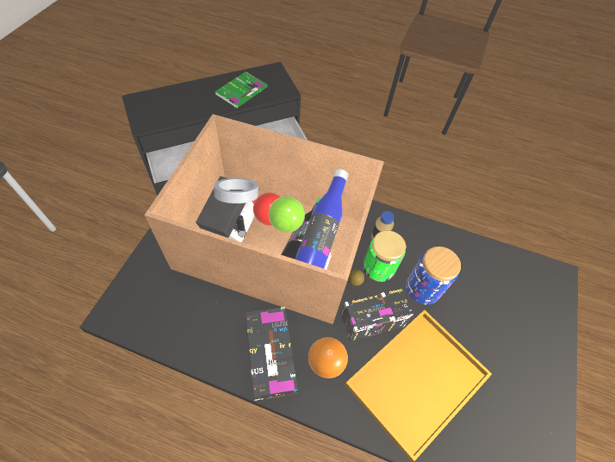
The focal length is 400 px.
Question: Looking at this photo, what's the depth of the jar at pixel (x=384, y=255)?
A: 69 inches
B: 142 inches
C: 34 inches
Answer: C

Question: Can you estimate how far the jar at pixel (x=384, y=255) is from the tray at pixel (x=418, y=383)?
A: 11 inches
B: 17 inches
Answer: A

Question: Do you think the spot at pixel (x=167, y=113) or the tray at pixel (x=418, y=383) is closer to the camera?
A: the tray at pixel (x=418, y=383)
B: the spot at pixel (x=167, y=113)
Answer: A

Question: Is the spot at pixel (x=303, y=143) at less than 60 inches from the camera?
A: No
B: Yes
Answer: B

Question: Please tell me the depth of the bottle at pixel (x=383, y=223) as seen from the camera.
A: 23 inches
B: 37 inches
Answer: B

